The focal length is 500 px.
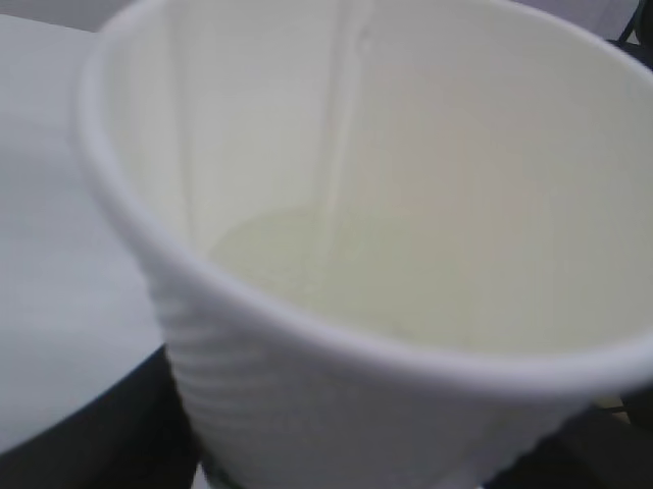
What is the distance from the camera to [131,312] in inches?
10.40

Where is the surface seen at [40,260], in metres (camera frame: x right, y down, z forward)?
(-0.153, 0.017, 0.271)

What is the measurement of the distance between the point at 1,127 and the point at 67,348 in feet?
0.611

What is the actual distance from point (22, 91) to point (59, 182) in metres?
0.114

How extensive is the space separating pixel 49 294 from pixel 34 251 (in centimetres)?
3.1

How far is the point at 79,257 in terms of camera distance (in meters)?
0.281

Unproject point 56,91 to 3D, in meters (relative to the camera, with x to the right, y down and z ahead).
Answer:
(-0.211, -0.107, 0.396)

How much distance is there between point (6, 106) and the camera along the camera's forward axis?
36.0 cm

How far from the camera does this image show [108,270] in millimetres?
280

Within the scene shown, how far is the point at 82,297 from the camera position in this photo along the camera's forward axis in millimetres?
263

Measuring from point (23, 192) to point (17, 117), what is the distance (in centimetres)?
8.4

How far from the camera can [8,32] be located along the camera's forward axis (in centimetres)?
43.6

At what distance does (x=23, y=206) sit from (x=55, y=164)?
4.8 centimetres

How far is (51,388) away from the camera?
0.737 ft

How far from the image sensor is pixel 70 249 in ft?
0.930

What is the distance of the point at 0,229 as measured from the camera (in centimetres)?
27.5

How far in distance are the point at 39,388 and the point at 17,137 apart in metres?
0.194

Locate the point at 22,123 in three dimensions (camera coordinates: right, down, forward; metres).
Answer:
(-0.211, -0.073, 0.353)
